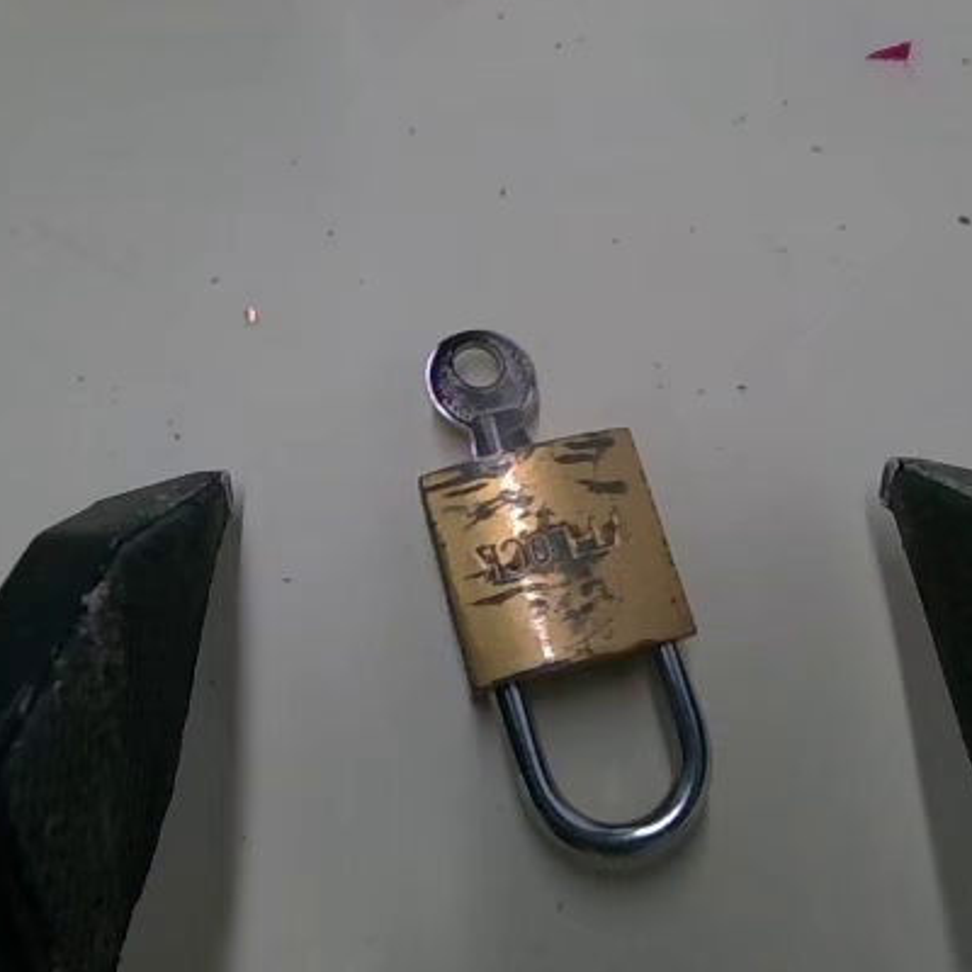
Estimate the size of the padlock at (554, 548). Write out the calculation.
Actual span ≈ 5.8 cm
Edge pixels: (499, 335), (634, 857)
Span in the image = sqrt((634 - 499)^2 + (857 - 335)^2) = 539 px
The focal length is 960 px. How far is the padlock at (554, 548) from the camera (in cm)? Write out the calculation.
Distance from the camera = focal length * actual span / span in the image = 960 * 5.8 / 539 = 10.3 cm
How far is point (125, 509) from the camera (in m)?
0.084
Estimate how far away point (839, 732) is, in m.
0.099
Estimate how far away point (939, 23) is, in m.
0.147
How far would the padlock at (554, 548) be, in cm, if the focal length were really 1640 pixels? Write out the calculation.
Distance from the camera = focal length * actual span / span in the image = 1640 * 5.8 / 539 = 17.6 cm
